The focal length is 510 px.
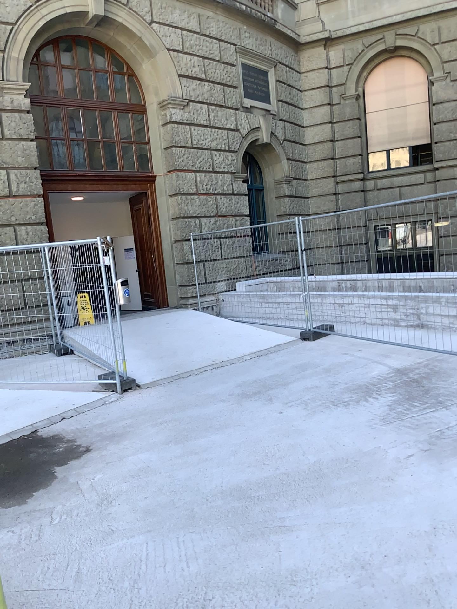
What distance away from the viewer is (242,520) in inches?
120

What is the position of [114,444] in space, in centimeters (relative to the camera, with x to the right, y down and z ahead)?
(-103, 133, 459)

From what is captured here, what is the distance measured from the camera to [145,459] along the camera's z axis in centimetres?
419

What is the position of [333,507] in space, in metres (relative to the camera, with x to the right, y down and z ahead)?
(0.65, 1.27, 3.09)

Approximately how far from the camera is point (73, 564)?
9.30 ft

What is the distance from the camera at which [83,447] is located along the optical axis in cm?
460

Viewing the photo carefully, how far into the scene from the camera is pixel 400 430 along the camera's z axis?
4109 millimetres

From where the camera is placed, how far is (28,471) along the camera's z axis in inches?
167

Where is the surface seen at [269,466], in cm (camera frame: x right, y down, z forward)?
(31, 126, 378)

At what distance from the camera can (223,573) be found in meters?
2.57

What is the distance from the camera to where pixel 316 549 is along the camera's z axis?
2.68 m

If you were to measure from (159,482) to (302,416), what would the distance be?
5.27 ft

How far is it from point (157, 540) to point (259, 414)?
85.4 inches

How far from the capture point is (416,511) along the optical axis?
2.93 meters
